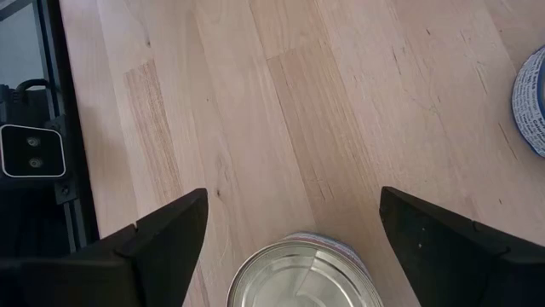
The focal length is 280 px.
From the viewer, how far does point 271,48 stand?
0.209m

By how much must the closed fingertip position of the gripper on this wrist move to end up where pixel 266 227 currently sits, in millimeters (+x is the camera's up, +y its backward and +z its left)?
(-34, -88, 13)

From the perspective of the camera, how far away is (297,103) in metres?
0.199

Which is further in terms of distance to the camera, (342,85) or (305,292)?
(342,85)

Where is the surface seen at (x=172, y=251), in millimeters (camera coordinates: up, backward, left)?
(-27, -76, 27)

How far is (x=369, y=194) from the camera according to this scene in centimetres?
17.9

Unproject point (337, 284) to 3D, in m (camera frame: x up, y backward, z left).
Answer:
(-0.067, -0.140, -0.034)

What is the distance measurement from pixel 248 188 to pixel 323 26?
13.0cm

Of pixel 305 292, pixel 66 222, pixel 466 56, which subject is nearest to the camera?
pixel 305 292

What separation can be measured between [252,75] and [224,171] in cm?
7.7

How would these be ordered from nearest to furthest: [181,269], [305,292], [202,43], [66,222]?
[181,269]
[305,292]
[202,43]
[66,222]

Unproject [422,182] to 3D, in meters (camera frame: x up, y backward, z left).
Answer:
(-0.018, -0.171, -0.095)

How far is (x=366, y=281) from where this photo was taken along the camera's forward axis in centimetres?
13.9

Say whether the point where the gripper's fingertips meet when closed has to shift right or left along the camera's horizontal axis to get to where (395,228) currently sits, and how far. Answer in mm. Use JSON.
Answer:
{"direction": "right", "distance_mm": 33}

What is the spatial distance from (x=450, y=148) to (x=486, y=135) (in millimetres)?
21

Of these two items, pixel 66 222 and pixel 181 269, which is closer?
pixel 181 269

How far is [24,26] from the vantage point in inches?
11.61

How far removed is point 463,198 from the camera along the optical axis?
0.536ft

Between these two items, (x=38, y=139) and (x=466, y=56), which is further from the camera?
(x=38, y=139)

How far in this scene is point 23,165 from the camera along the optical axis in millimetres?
214

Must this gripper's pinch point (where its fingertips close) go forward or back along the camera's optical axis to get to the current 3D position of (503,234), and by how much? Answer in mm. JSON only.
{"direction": "back", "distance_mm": 43}

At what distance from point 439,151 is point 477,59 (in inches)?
2.40

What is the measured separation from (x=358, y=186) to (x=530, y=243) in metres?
0.119

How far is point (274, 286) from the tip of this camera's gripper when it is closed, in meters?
0.069

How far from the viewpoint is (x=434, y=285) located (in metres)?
0.077

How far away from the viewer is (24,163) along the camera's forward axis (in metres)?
0.215

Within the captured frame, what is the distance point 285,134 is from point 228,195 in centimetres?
6.3
